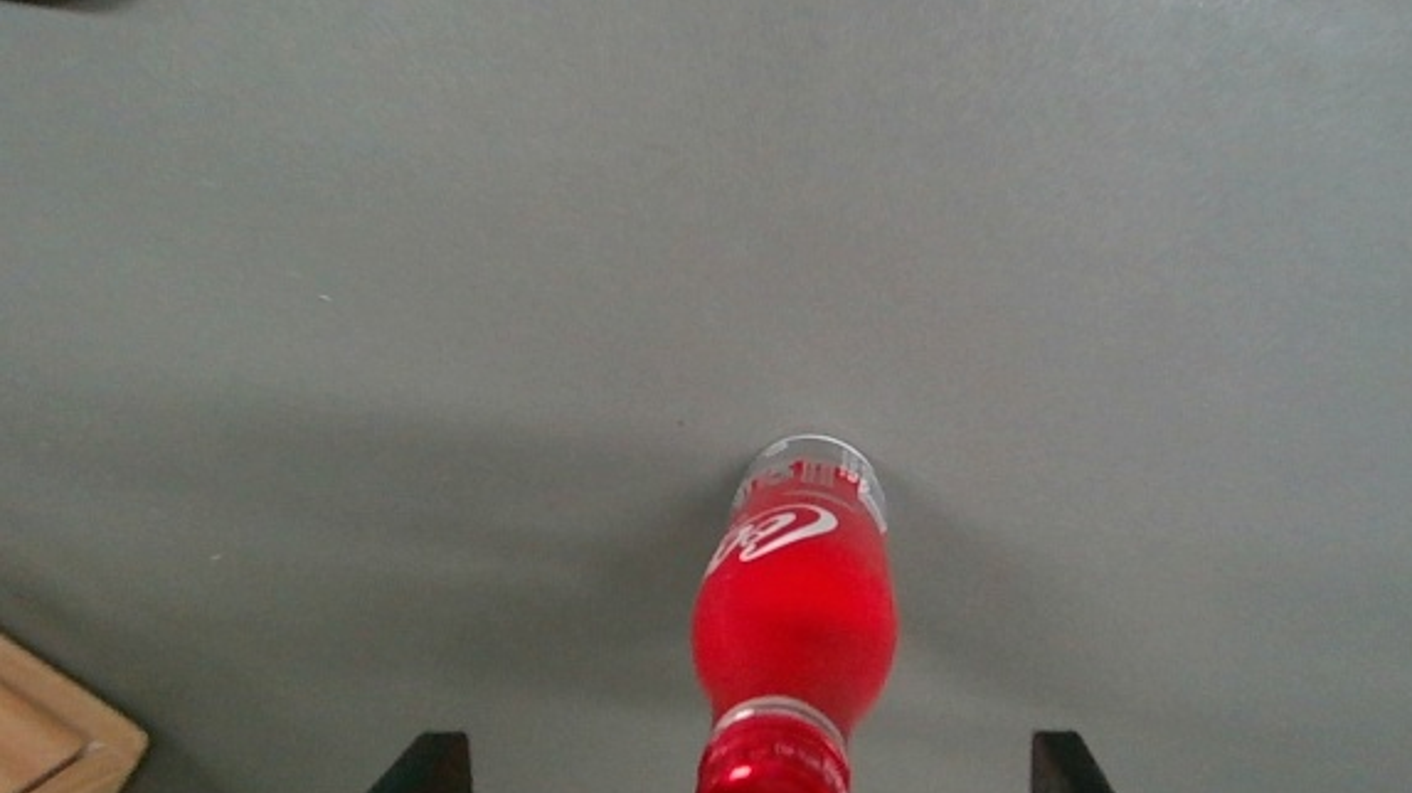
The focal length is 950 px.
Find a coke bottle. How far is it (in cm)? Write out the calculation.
Pixel: (797, 619)
Endpoints: (696, 661), (890, 661)
Apparent size = 890 - 696 = 194 px
Actual size ≈ 4.5 cm
Distance = focal length * actual size / apparent size = 950 * 4.5 / 194 = 22.0 cm
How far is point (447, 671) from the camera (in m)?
0.365
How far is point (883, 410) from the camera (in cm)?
33.6
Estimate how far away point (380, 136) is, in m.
0.322
